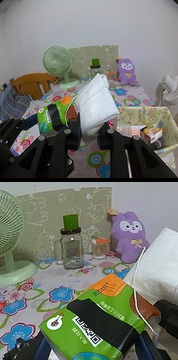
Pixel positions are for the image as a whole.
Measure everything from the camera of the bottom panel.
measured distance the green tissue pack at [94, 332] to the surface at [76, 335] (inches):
0.4
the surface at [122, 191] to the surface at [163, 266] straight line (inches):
25.4
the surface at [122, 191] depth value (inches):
26.0
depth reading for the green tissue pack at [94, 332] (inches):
4.0
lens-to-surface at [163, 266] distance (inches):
4.5
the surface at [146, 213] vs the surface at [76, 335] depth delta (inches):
24.3
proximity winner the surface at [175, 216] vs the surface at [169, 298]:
surface at [169, 298]
